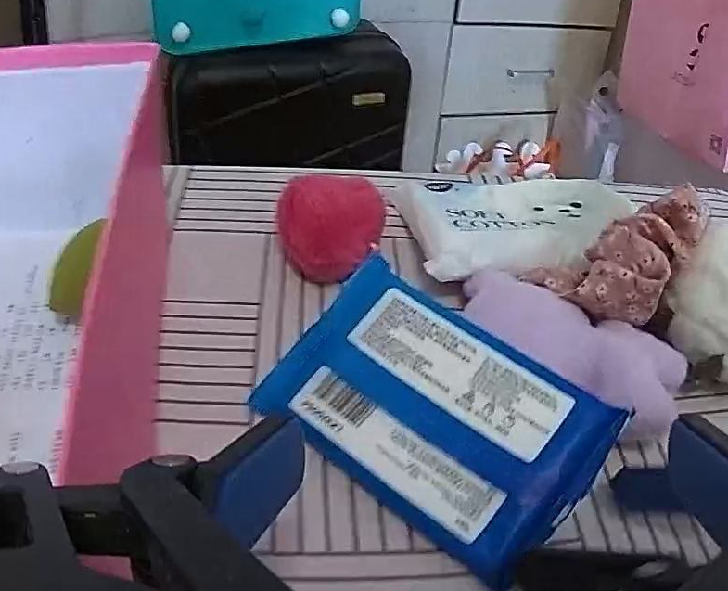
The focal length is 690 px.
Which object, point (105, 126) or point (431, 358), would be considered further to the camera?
point (105, 126)

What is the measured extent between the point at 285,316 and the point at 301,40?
0.713m

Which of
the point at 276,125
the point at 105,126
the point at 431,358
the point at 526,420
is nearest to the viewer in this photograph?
the point at 526,420

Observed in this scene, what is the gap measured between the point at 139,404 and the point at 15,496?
6.11 inches

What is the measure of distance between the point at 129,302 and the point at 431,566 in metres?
0.141

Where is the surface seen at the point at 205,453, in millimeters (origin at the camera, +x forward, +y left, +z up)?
(268, 65, -62)

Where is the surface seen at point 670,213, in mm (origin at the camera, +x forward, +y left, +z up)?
(298, -141, 38)

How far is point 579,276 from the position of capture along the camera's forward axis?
0.999ft

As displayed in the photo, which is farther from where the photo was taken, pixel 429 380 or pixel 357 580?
pixel 429 380

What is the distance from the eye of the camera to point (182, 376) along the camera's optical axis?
29.8cm

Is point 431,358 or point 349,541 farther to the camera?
point 431,358

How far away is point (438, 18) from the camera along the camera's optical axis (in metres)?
1.132

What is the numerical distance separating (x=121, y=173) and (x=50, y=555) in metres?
0.165

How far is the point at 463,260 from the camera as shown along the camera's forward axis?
333mm

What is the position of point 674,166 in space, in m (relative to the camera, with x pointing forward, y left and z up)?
(1.057, -0.513, 0.215)

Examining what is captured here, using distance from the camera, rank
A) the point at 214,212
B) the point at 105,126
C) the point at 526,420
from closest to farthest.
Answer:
the point at 526,420 → the point at 105,126 → the point at 214,212

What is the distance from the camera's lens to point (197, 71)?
0.886m

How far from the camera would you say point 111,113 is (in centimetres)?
32.1

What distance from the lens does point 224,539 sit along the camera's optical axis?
0.266 ft

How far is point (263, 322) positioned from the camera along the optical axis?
1.078 feet

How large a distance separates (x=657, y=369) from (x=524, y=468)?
0.266 feet

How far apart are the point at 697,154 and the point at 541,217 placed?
2.229 feet

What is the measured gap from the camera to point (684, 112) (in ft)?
3.065
